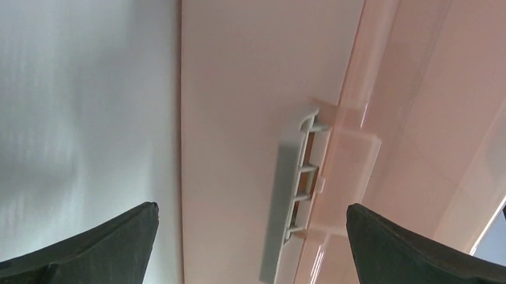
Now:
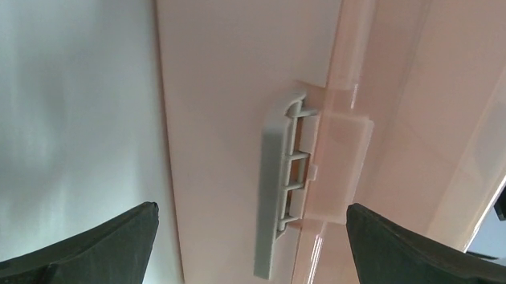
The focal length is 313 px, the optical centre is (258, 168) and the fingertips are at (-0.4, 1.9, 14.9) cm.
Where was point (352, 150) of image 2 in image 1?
[359, 165]
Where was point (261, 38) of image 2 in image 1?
[279, 57]
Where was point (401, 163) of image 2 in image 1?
[404, 180]
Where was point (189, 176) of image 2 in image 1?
[198, 181]
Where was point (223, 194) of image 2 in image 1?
[231, 201]
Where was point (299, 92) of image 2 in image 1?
[314, 108]
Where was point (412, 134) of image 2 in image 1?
[416, 153]
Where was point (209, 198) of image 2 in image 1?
[216, 204]
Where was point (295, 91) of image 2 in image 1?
[309, 107]
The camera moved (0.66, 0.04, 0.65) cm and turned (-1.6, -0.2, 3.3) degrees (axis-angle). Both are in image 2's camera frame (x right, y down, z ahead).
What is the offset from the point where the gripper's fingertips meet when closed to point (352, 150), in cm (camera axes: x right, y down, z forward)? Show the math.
Same point in image 1: (359, 165)
Lens distortion: small
With the camera's turn undone = (359, 165) rotated by (1.6, 0.2, -3.3) degrees = (360, 150)
Parallax in x = 360 - 352 = 8 px, too small to triangulate
Depth by eye: about 17.3 cm
Right of the camera = (x - centre x) * depth / focal length = (352 - 258) * 17.3 / 313 = 5.2 cm
Down from the camera = (y - centre y) * depth / focal length = (150 - 168) * 17.3 / 313 = -1.0 cm
Offset = (right, down, depth) - fingertips = (5.2, -1.0, 17.3) - (-0.4, 1.9, 14.9) = (5.6, -2.9, 2.4) cm
Is that point where the fingertips would close? no
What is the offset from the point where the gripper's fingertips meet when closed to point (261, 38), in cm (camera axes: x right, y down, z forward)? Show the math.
Same point in image 1: (279, 57)
Lens distortion: small, but the shift is too small to rely on once the turn is undone
Depth by eye: about 16.6 cm
Right of the camera = (x - centre x) * depth / focal length = (261 - 258) * 16.6 / 313 = 0.2 cm
Down from the camera = (y - centre y) * depth / focal length = (38 - 168) * 16.6 / 313 = -6.9 cm
Offset = (right, down, depth) - fingertips = (0.2, -6.9, 16.6) - (-0.4, 1.9, 14.9) = (0.6, -8.8, 1.7) cm
Is that point where the fingertips would close? no
